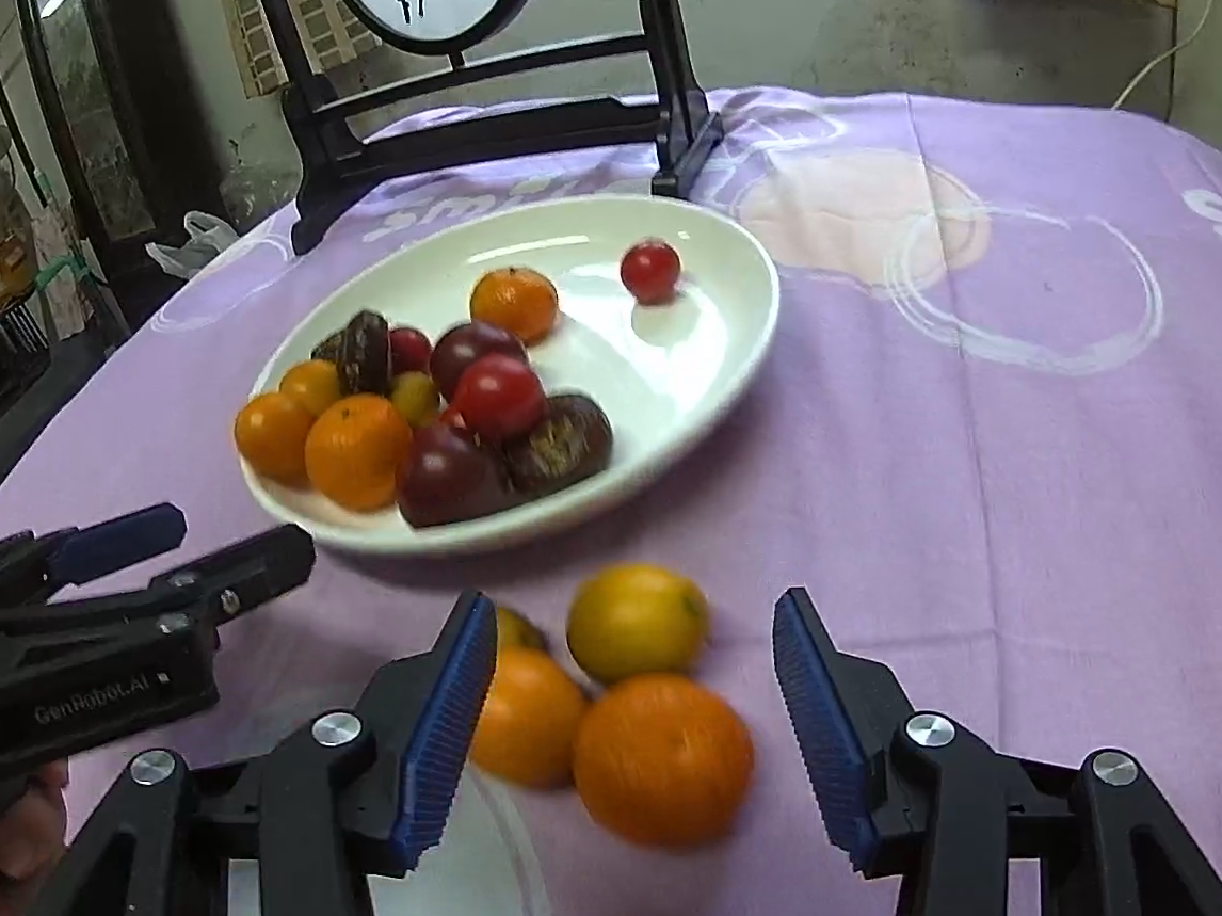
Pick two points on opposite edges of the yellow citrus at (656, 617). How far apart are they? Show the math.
Physical size ≈ 4.1 cm
Endpoints: (565, 632), (710, 609)
Size in the image = √((710 − 565)² + (632 − 609)²) = 147 px
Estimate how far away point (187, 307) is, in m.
0.462
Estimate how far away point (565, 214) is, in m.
0.370
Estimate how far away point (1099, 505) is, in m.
0.186
